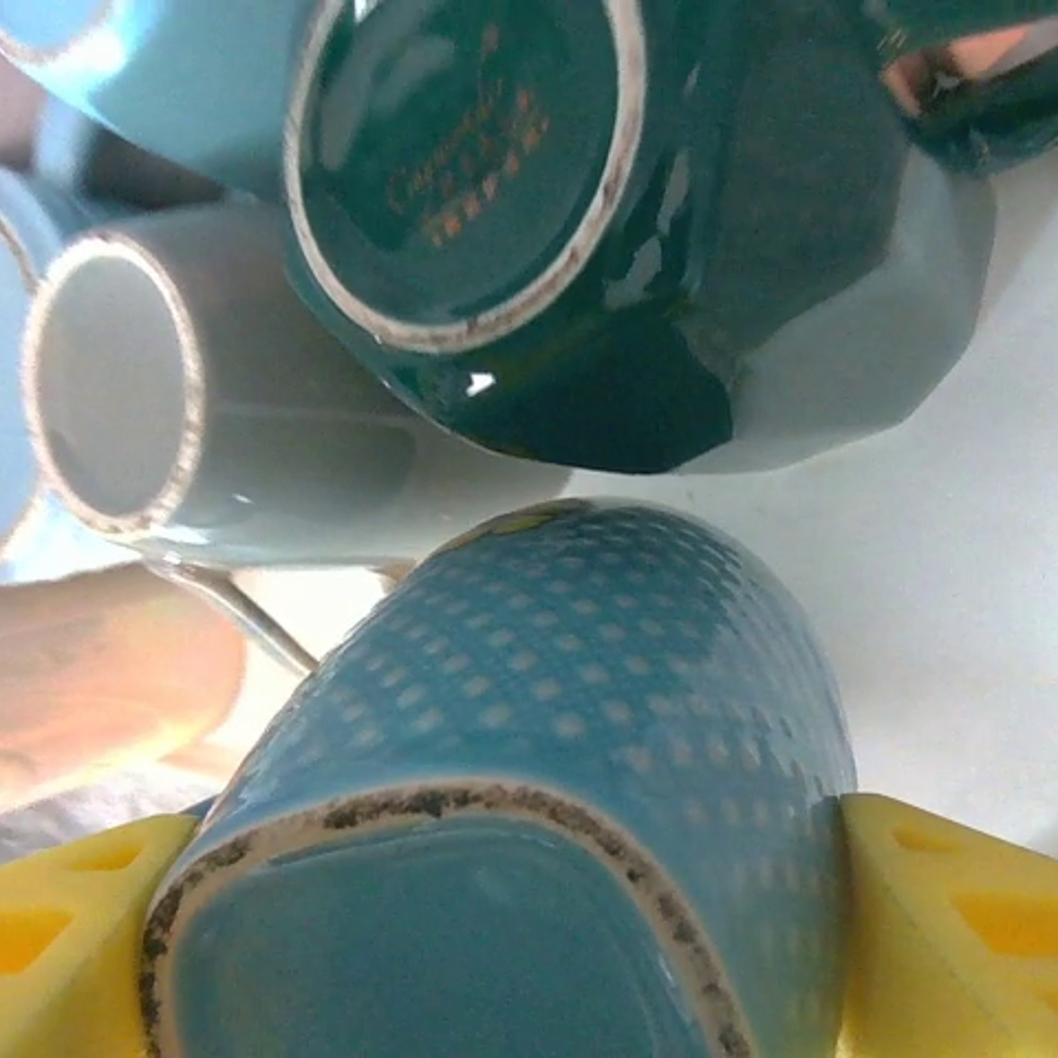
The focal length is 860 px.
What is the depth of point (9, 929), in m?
0.07
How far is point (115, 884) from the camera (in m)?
0.07
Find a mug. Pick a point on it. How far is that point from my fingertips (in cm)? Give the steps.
Where the fingertips would meet: pixel (506, 855), depth: about 9.3 cm
Mug: pixel (208, 430), depth: about 13.4 cm
Forward = object depth - fingertip depth = 13.4 - 9.3 = 4.1 cm
Right of the fingertips: about -4.6 cm
Down from the fingertips: about -5.1 cm
Total distance = sqrt(forward^2 + right^2 + down^2) = sqrt(4.1^2 + (-4.6)^2 + (-5.1)^2) = 8.0 cm
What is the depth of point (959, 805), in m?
0.17
